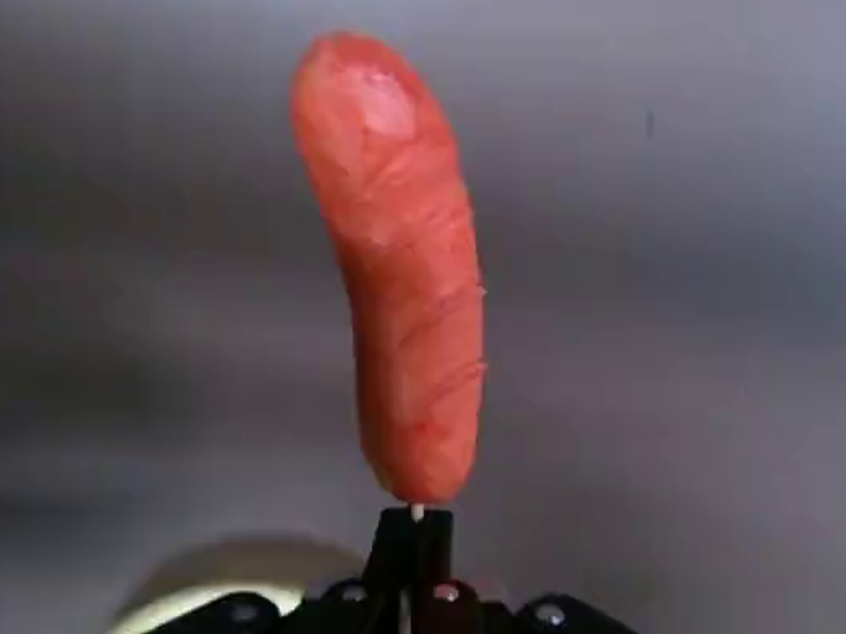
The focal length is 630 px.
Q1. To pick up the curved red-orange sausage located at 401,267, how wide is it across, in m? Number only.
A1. 0.024

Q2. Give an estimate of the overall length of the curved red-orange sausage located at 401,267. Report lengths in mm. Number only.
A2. 87

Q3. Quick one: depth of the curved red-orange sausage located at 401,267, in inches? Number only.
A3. 4.3

